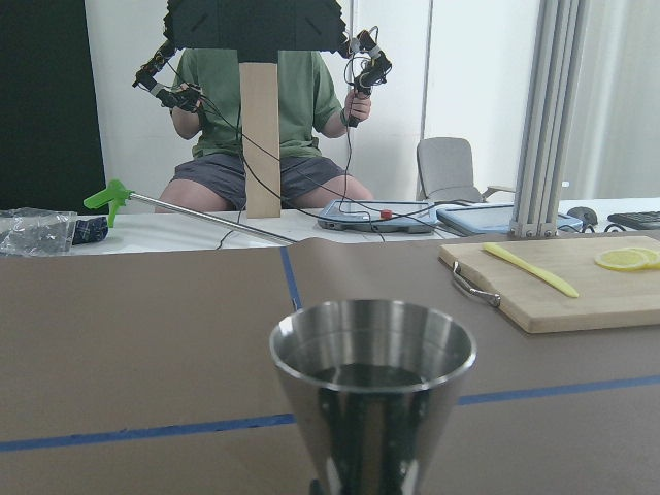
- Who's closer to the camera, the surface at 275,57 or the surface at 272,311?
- the surface at 272,311
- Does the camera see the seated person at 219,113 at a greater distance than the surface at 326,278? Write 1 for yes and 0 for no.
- 1
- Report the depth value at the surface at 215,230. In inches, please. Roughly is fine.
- 46 inches
